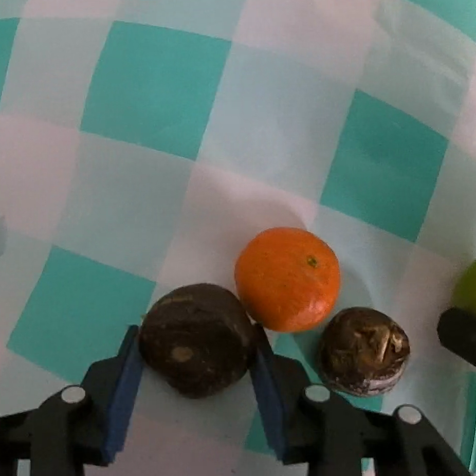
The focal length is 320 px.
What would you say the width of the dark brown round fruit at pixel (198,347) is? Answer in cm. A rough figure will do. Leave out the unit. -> 4
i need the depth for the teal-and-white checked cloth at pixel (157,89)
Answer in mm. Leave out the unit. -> 101
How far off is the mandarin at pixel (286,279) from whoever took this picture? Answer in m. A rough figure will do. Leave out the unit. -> 0.10
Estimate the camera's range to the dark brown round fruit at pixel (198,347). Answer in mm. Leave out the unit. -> 99
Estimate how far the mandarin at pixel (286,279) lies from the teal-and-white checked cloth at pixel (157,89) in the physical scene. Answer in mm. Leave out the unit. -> 80
